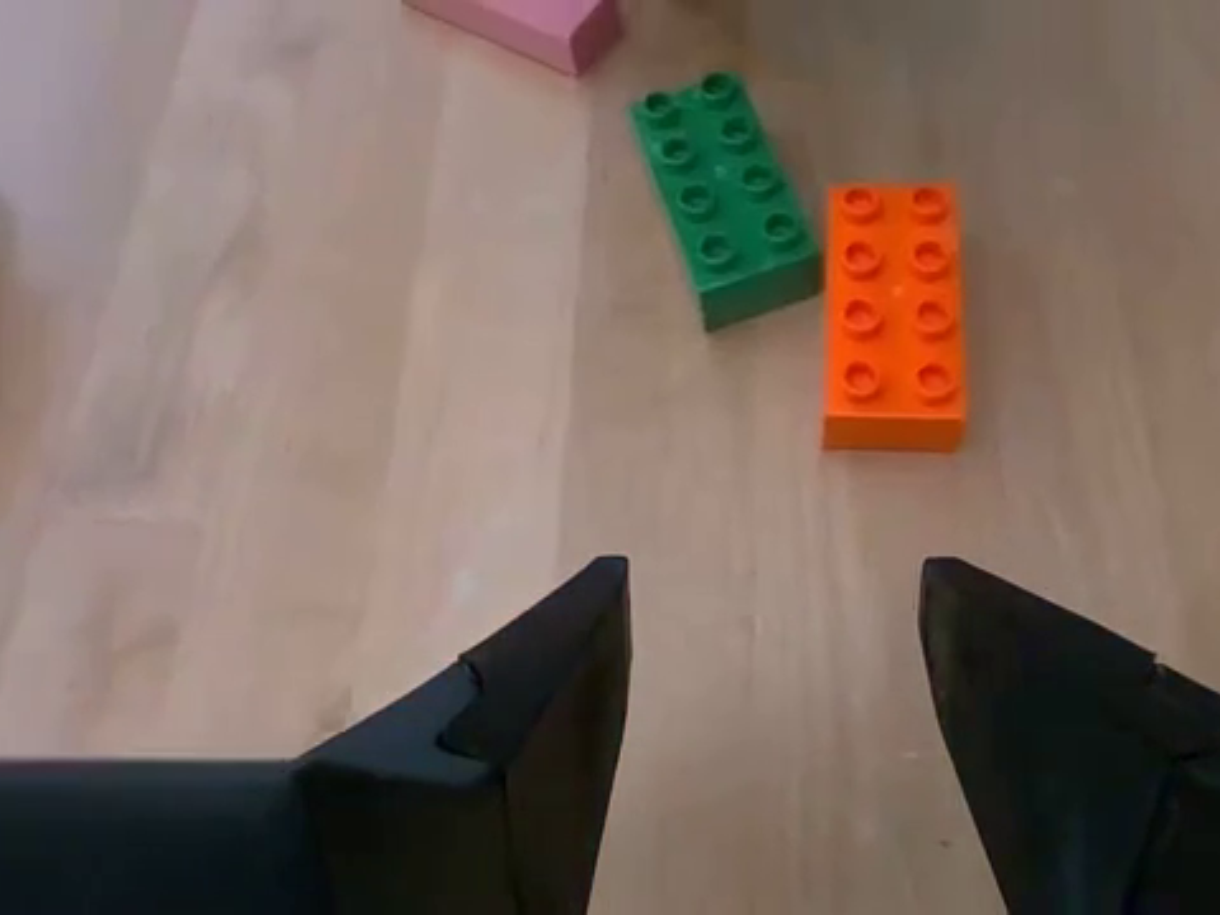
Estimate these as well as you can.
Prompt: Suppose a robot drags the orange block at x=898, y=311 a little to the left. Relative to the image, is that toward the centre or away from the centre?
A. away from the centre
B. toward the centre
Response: B

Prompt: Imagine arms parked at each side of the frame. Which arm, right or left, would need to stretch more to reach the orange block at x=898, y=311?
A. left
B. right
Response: A

